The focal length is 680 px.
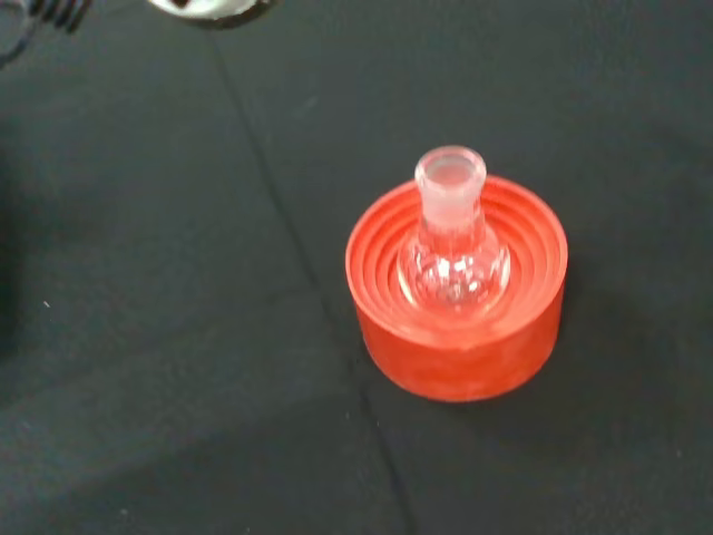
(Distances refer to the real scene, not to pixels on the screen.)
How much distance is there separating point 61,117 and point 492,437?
1.219ft

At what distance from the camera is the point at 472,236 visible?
27.5 cm

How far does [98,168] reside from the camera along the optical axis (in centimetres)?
44.0

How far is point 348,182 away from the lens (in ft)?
1.308

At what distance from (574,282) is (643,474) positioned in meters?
0.097

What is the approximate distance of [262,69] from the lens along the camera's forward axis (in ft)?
1.578

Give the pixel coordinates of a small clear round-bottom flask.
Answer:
(455,253)

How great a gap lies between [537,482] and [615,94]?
0.247 m

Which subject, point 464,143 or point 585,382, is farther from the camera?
point 464,143

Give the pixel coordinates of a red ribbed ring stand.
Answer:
[457,346]

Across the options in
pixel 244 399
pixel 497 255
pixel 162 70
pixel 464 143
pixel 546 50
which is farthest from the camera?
pixel 162 70

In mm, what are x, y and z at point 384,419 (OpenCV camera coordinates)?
(11, 67, 301)

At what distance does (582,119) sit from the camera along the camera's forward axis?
0.401 m

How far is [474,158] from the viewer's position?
0.855 ft

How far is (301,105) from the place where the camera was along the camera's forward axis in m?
0.450

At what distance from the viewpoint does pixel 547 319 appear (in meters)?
0.276

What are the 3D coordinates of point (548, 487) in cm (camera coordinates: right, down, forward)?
(7.5, 8.7, 27.2)

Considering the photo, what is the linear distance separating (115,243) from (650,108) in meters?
0.319

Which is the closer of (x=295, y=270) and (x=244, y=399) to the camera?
(x=244, y=399)
